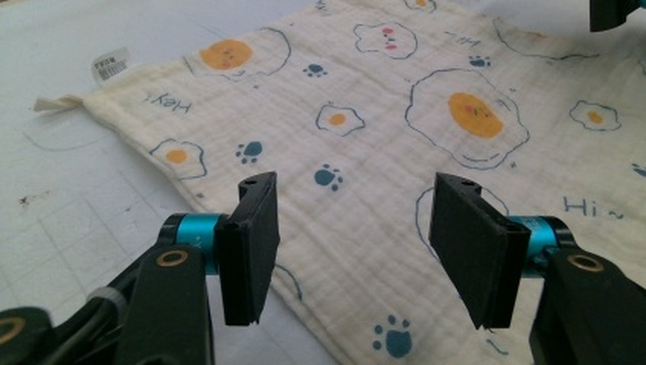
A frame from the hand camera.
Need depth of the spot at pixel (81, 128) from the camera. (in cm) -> 19.3 cm
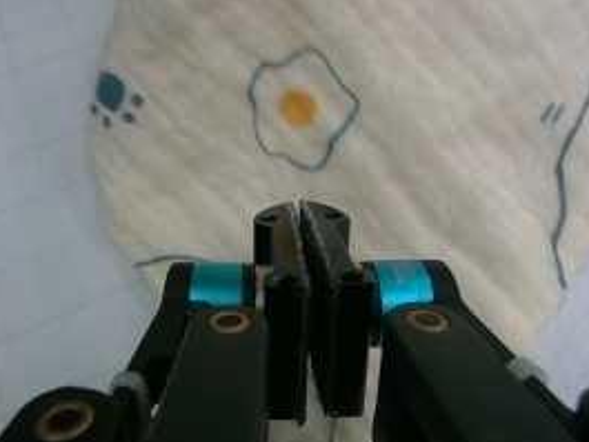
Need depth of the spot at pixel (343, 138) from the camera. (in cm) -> 13.6 cm
